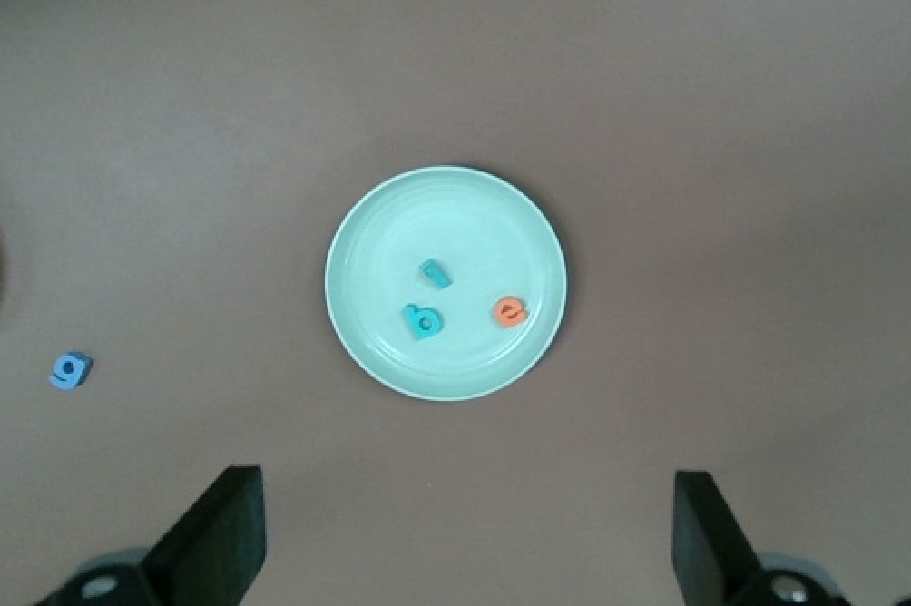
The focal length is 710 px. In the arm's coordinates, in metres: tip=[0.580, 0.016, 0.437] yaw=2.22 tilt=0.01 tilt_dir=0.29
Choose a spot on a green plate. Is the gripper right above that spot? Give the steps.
Green plate: at (387, 227)
Where the gripper would land: (506, 236)
Error right in the picture ≈ -0.100 m
Error up in the picture ≈ 0.009 m
Picture right, in the arm's axes = (cos(yaw), sin(yaw)) = (cos(2.22), sin(2.22)) = (-0.605, 0.797)
Picture up, in the arm's axes = (-sin(yaw), cos(yaw)) = (-0.797, -0.605)
Move = error right × picture right + error up × picture up = -0.100 × (-0.605, 0.797) + 0.009 × (-0.797, -0.605) = (0.053, -0.085) m
Target = tip + move = (0.580, 0.016) + (0.053, -0.085) = (0.633, -0.069) m
Length of the move = √(0.053² + (-0.085)²) = 0.100 m
Lined up (within 0.02 m)? 0.100 ≥ 0.02, so no
